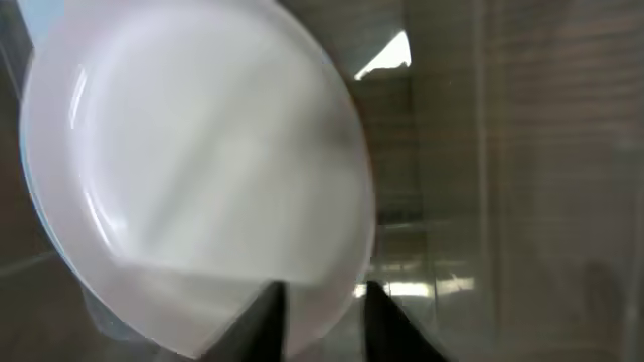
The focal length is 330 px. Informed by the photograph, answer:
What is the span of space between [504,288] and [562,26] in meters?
0.133

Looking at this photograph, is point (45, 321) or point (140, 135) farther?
point (45, 321)

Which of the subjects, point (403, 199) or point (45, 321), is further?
point (45, 321)

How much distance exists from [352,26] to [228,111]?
2.96 inches

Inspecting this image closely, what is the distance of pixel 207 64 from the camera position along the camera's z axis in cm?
16.0

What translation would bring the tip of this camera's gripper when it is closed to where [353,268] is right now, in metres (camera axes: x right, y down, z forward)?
(0.020, 0.016, 0.093)

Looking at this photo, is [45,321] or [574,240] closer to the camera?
[574,240]

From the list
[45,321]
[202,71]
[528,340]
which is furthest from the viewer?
[45,321]

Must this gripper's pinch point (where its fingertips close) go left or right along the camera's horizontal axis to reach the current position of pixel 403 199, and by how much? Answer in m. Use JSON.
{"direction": "right", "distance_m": 0.046}

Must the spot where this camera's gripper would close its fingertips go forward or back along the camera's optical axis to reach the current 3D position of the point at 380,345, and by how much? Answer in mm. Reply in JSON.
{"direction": "back", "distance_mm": 28}

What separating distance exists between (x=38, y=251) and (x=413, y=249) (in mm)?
272

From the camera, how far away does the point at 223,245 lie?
187mm

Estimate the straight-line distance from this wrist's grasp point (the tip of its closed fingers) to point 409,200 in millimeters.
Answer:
100

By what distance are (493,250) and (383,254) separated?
0.059 m

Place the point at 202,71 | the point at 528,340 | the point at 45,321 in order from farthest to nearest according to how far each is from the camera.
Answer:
1. the point at 45,321
2. the point at 528,340
3. the point at 202,71

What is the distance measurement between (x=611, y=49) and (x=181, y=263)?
0.243m

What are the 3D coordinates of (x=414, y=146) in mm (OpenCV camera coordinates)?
(50, -17, 171)

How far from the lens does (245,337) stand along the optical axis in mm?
62

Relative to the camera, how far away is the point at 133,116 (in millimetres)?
177

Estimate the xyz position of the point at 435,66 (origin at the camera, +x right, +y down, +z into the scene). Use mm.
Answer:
(57, -55, 159)

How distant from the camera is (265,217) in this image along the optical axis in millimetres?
179

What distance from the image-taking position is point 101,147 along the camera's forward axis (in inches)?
7.25

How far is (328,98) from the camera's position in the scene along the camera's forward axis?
0.533 feet

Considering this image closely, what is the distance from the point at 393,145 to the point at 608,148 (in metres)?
0.099

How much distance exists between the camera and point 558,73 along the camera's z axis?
149 millimetres

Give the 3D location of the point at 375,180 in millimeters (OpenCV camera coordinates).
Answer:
(31, 0, 179)

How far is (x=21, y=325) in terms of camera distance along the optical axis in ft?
0.878
